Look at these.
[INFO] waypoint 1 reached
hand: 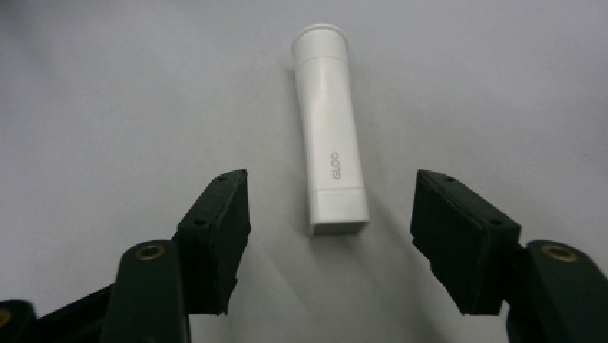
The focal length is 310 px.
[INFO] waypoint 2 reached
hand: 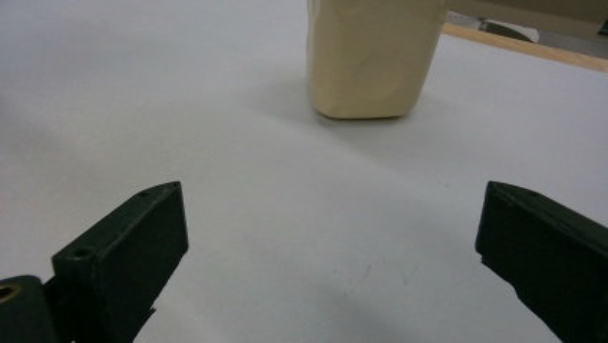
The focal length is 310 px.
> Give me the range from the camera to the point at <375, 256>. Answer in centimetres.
About 16.1 cm from the camera.
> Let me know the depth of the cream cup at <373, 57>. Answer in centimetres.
That's 20.0 cm.
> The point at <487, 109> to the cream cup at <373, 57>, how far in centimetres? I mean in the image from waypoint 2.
It's about 12.3 cm.
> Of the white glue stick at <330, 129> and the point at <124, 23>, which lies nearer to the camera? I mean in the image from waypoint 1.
It looks like the white glue stick at <330, 129> is nearer.
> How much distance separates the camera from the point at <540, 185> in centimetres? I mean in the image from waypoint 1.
12.9 cm from the camera.
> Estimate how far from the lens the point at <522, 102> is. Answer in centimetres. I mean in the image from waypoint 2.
The depth is 26.4 cm.
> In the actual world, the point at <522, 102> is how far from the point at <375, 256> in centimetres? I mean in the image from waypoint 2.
The distance is about 20.9 cm.
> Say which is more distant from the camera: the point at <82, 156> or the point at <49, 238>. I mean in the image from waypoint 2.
The point at <82, 156> is deeper.
